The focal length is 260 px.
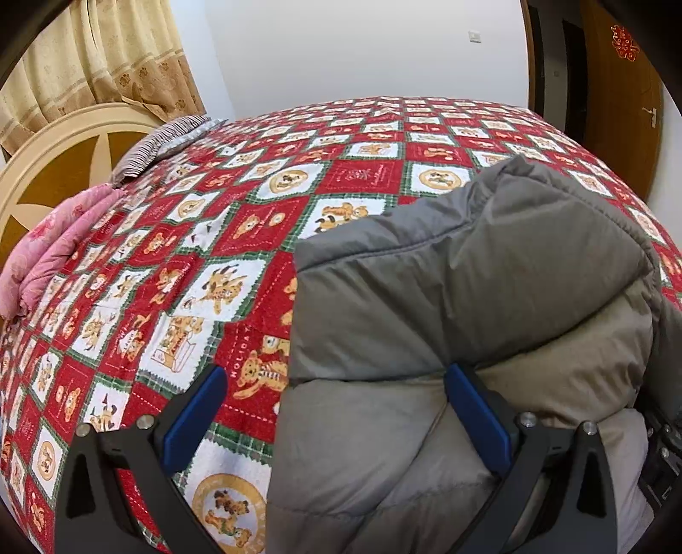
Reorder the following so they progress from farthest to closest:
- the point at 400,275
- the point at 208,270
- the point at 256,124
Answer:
1. the point at 256,124
2. the point at 208,270
3. the point at 400,275

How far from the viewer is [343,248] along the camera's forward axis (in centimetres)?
11.1

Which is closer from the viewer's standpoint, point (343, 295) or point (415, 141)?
point (343, 295)

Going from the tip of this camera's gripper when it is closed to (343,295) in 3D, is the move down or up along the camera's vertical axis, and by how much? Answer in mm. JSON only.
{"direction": "up", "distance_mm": 33}

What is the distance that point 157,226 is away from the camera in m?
0.357

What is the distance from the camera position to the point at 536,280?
0.256ft

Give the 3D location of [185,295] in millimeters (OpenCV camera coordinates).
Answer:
(-141, 5, 221)

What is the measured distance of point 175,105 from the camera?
1.101m

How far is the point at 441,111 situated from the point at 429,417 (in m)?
0.798

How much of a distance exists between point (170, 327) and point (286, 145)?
45.5cm

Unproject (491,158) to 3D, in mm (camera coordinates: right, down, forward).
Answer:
(240, -201, 307)

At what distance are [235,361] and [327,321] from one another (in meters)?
0.088

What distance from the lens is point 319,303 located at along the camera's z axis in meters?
0.113

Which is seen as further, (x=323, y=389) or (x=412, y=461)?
(x=323, y=389)

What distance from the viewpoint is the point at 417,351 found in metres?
0.107

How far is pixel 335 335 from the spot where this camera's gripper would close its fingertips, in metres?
0.026

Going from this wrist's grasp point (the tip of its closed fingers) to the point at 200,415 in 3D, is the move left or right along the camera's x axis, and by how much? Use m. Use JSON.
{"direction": "left", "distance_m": 0.049}

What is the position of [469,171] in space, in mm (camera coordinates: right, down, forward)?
(175, -153, 279)

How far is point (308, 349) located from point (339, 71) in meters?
2.098

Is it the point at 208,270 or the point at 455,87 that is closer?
the point at 208,270

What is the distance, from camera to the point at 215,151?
58.2cm

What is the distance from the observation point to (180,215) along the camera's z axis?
361mm

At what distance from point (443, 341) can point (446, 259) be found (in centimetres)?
3.5

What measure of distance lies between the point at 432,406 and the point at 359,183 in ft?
0.846

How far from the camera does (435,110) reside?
0.603 m

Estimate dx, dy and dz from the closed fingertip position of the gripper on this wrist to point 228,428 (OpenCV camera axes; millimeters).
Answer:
(-62, 46, 0)

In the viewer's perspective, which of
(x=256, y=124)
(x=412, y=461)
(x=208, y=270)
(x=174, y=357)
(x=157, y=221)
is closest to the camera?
(x=412, y=461)
